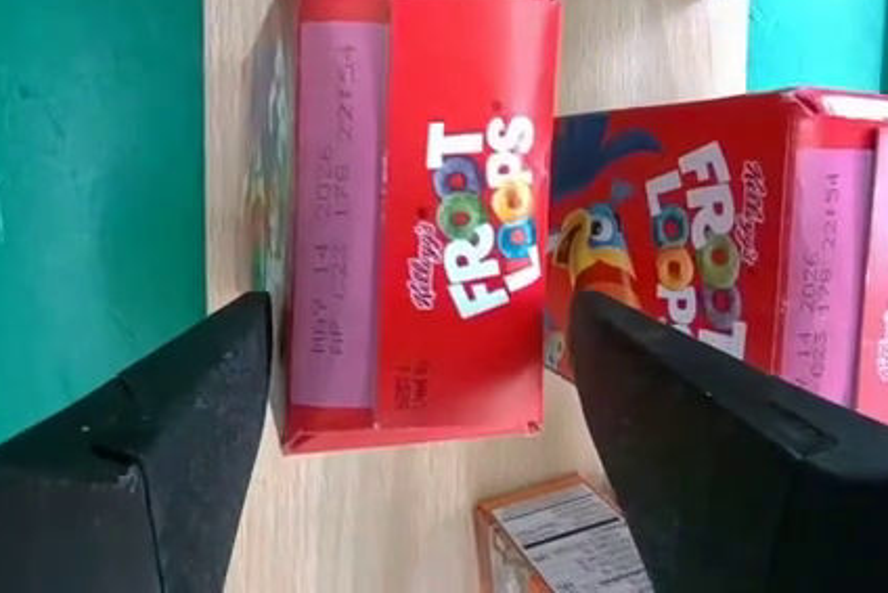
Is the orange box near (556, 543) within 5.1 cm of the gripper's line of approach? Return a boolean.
False
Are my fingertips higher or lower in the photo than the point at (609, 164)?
Lower.
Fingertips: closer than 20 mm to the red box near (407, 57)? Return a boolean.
False
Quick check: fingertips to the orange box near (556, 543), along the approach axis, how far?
66 mm.
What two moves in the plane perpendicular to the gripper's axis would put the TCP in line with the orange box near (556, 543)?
Right: 45 mm; down: 112 mm.
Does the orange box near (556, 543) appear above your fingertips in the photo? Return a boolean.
False.
